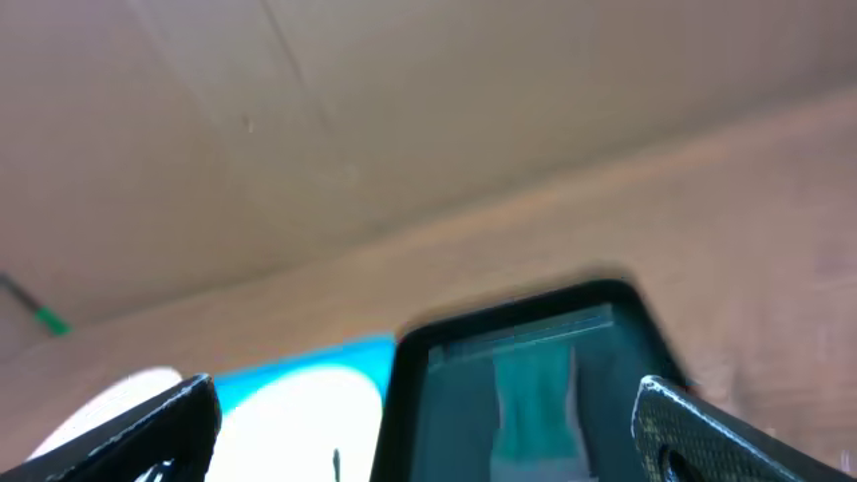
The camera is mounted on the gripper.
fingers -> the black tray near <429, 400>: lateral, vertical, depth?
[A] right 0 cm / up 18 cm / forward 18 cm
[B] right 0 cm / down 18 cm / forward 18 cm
[B]
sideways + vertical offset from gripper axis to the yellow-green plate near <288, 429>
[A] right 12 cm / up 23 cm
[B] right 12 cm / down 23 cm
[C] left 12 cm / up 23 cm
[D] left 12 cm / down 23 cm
[D]
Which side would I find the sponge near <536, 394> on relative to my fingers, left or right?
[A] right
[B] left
[A]
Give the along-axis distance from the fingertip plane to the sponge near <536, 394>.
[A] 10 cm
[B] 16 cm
[B]
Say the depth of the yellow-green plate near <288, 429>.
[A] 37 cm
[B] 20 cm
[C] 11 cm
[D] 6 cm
[A]
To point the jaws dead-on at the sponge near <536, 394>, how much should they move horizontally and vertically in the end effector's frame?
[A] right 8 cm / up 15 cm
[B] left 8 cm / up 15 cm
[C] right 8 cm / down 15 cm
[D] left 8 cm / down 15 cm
[C]
